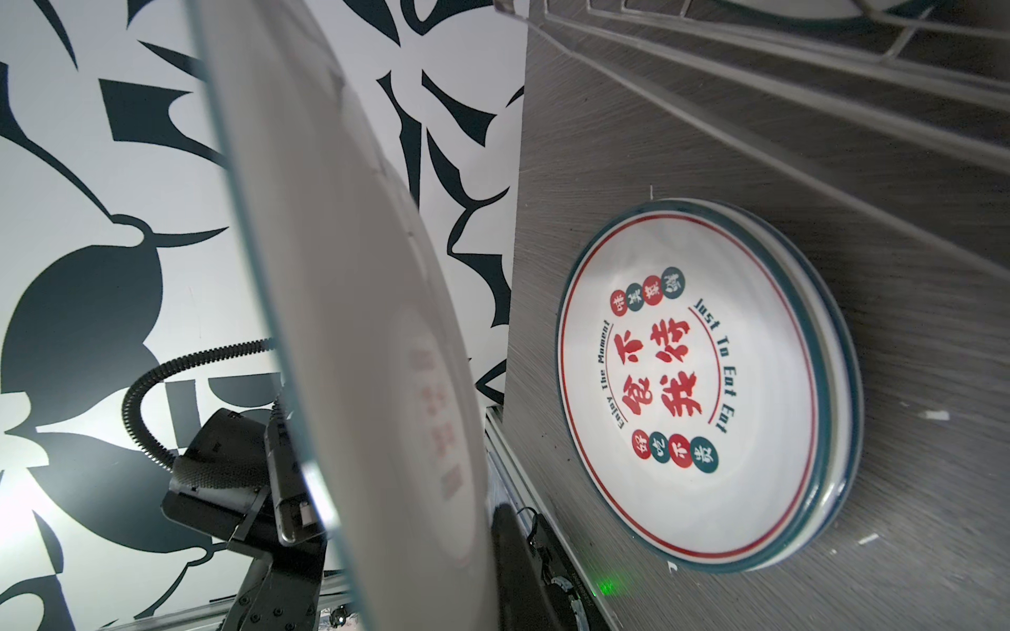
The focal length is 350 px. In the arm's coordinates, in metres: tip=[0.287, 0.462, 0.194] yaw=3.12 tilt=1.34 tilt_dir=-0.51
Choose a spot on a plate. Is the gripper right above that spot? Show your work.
Plate: pixel (696, 371)
Where the gripper would land: (841, 463)
Offset right in the image ≈ -0.070 m
Offset up in the image ≈ 0.024 m
Image right, in the arm's axes = (cos(yaw), sin(yaw)) = (cos(3.12), sin(3.12)) = (-1.000, 0.022)
Image up, in the arm's axes = (-sin(yaw), cos(yaw)) = (-0.022, -1.000)
Move = offset right × image right + offset up × image up = -0.070 × (-1.000, 0.022) + 0.024 × (-0.022, -1.000) = (0.069, -0.026) m
Target = tip + move = (0.287, 0.462) + (0.069, -0.026) = (0.356, 0.436) m
Length of the move = √(0.069² + (-0.026)²) = 0.074 m
Lined up (within 0.02 m)? 0.074 ≥ 0.02, so no
